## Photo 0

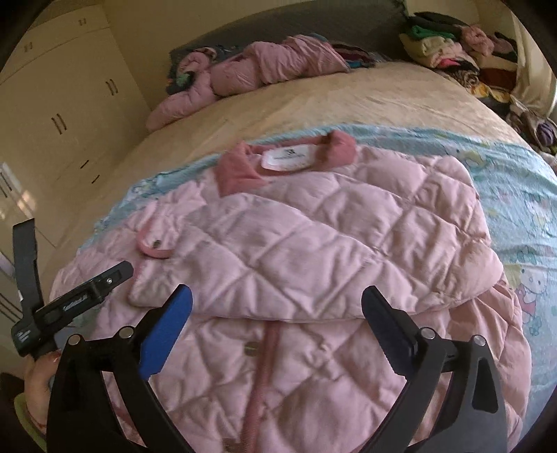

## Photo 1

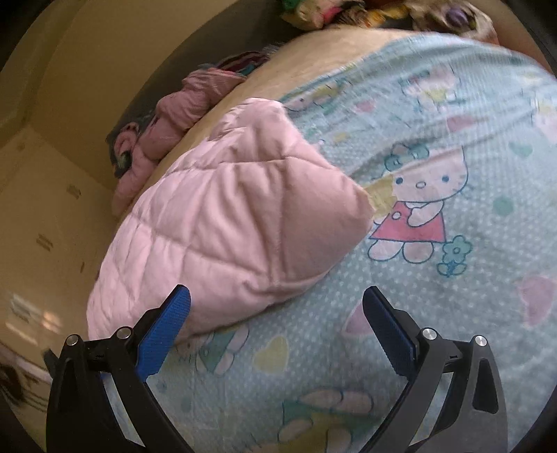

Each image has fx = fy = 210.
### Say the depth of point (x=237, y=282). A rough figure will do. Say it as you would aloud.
thirteen centimetres

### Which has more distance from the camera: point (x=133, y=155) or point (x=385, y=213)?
point (x=133, y=155)

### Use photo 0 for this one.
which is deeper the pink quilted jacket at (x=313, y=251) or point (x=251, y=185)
point (x=251, y=185)

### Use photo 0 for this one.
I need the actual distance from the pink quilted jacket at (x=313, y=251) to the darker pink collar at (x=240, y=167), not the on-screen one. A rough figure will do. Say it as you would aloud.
twenty-one centimetres

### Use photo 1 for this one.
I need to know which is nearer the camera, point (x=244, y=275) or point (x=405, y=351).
point (x=405, y=351)

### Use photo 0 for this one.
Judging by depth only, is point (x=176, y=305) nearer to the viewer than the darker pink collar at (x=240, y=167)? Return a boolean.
true

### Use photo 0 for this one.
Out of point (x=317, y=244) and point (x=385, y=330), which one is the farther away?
point (x=317, y=244)

